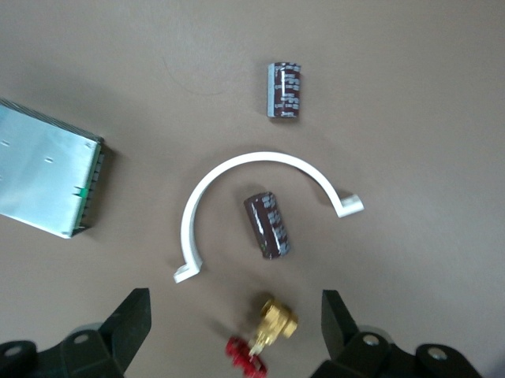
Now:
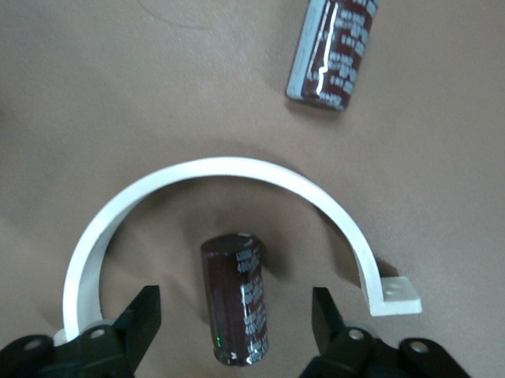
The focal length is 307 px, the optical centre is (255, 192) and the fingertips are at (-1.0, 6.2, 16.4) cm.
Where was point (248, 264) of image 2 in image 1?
[269, 203]
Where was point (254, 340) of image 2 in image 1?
[281, 242]
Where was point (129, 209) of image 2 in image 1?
[203, 192]
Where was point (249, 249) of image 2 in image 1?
[268, 195]
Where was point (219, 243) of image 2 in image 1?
[252, 197]
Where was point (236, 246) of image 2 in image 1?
[261, 195]
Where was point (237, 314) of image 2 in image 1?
[268, 229]
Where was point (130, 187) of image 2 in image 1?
[202, 181]
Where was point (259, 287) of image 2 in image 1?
[278, 216]
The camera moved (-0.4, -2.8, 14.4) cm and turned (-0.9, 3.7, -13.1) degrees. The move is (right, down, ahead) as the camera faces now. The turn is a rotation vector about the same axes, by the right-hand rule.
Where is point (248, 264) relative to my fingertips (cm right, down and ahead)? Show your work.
Match in image 1: (269, 203)
Lens distortion: small
Corrected for the turn = (269, 203) rotated by (0.9, -3.7, 13.1) degrees = (247, 199)
Disparity in y = 199 - 264 = -65 px
Pixels from centre = 199 - 192 = 7 px
Depth = (focal length * move down - pixels from centre * move ahead) / disparity = (307 * (-2.8) - 7 * 14.4) / (-65) = (-859.6 - 100.8) / (-65) = -960.4 / (-65) = 14.8 cm
Right of the camera = (x - centre x) * depth / focal length = (248 - 255) * 14.8 / 307 = -0.3 cm
Down from the camera = (y - centre y) * depth / focal length = (264 - 192) * 14.8 / 307 = 3.5 cm
Offset = (right, down, depth) - fingertips = (-0.3, 3.5, 14.8) - (-1.0, 6.2, 16.4) = (0.7, -2.7, -1.6) cm
Between the fingers? no
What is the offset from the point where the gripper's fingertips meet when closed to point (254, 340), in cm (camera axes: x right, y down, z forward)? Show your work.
Match in image 1: (281, 242)
Lens distortion: small
Corrected for the turn = (281, 242) rotated by (0.9, -3.7, 13.1) degrees = (250, 239)
Disparity in y = 239 - 340 = -101 px
Pixels from centre = 239 - 192 = 47 px
Depth = (focal length * move down - pixels from centre * move ahead) / disparity = (307 * (-2.8) - 47 * 14.4) / (-101) = (-859.6 - 676.8) / (-101) = -1536.4 / (-101) = 15.2 cm
Right of the camera = (x - centre x) * depth / focal length = (254 - 255) * 15.2 / 307 = 0.0 cm
Down from the camera = (y - centre y) * depth / focal length = (340 - 192) * 15.2 / 307 = 7.3 cm
Offset = (right, down, depth) - fingertips = (0.0, 7.3, 15.2) - (-1.0, 6.2, 16.4) = (1.0, 1.1, -1.2) cm
Between the fingers? maybe
